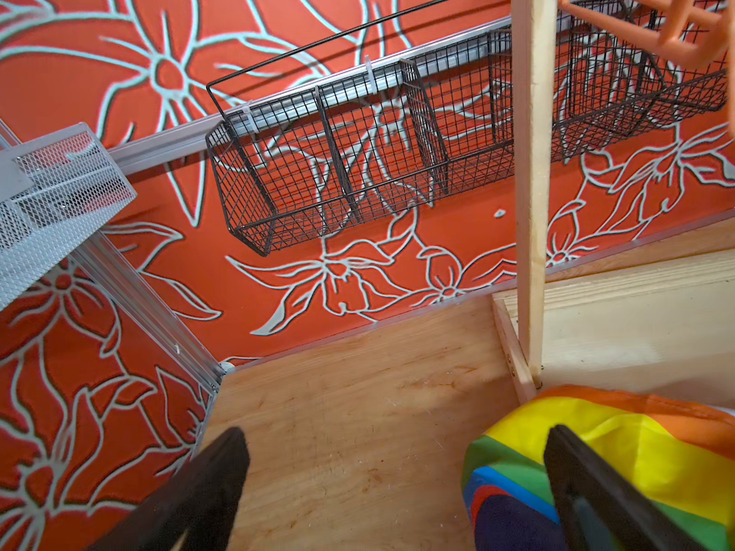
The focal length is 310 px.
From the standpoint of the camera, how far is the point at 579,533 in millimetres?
77

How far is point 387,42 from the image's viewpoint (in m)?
0.370

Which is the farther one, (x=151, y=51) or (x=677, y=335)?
(x=677, y=335)

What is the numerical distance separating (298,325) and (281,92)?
38.6 centimetres

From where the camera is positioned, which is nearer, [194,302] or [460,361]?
[460,361]

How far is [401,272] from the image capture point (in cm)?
57.6

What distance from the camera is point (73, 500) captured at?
1.272ft

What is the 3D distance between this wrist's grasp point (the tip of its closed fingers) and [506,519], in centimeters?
19.8

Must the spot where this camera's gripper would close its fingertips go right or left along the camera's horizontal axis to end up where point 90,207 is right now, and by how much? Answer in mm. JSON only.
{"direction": "left", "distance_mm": 275}

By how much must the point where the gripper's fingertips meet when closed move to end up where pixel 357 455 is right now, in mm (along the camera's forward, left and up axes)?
(343, 20, -186)

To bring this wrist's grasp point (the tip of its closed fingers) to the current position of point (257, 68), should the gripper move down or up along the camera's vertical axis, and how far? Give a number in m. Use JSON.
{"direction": "up", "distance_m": 0.265}

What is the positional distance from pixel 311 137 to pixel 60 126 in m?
0.281

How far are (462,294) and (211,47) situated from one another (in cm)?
52.8

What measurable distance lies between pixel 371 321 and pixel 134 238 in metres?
0.405

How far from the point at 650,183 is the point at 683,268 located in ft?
0.533

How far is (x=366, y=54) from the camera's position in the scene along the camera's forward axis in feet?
1.235

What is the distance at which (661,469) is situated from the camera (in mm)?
206

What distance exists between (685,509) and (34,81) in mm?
675

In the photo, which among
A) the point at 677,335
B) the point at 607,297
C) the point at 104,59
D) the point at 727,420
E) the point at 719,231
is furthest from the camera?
the point at 719,231

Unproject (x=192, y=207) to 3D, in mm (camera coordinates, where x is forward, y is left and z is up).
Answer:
(472, 253, 94)

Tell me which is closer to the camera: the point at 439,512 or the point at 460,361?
the point at 439,512

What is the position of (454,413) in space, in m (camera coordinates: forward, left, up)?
(0.434, -0.126, -0.182)

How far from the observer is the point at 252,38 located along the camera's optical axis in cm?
36.1

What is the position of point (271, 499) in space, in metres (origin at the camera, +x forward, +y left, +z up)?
(0.436, 0.127, -0.282)

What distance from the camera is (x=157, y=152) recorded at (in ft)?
1.308

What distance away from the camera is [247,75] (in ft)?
1.250

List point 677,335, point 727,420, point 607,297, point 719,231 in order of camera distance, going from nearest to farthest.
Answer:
point 727,420 → point 677,335 → point 607,297 → point 719,231
